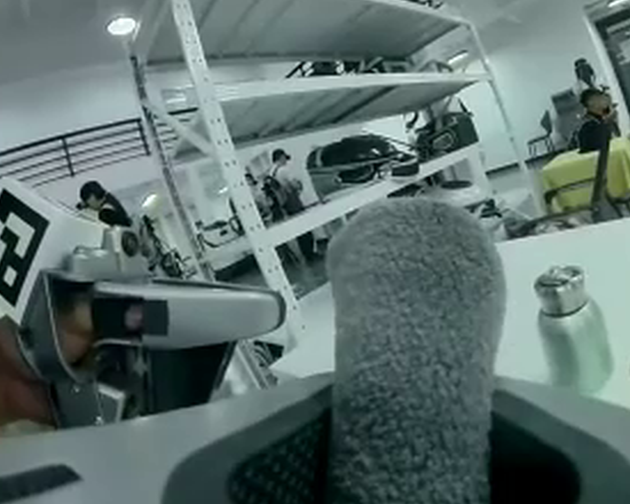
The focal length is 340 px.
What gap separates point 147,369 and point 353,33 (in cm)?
196.5

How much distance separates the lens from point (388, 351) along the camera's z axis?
0.232 feet

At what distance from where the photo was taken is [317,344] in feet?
2.609

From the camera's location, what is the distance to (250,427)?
7.6cm

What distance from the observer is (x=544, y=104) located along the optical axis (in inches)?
178.99

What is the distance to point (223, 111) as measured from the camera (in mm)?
1101

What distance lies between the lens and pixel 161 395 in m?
0.215

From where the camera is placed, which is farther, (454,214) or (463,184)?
(463,184)

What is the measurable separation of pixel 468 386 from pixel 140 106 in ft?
5.164

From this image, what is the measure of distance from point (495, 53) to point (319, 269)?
4743 mm

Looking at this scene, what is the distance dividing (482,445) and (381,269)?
46mm

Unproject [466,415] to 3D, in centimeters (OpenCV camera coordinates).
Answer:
(3.0, 3.5, 6.6)

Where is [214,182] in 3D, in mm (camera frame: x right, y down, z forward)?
(-2070, -1366, 7070)

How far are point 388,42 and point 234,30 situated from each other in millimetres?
1097

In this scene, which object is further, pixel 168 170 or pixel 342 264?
pixel 168 170

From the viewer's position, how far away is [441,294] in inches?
2.84

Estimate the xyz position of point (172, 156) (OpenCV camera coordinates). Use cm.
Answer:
(-58.5, -36.6, 138.3)

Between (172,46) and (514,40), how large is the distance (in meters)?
5.762

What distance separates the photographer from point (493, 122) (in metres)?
5.127

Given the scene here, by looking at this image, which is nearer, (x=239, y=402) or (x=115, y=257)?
(x=239, y=402)

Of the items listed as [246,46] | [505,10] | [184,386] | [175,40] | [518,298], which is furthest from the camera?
[505,10]

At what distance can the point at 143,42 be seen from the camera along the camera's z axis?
1.195 meters

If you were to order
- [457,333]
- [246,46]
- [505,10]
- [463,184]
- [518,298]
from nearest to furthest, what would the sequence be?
1. [457,333]
2. [518,298]
3. [246,46]
4. [463,184]
5. [505,10]
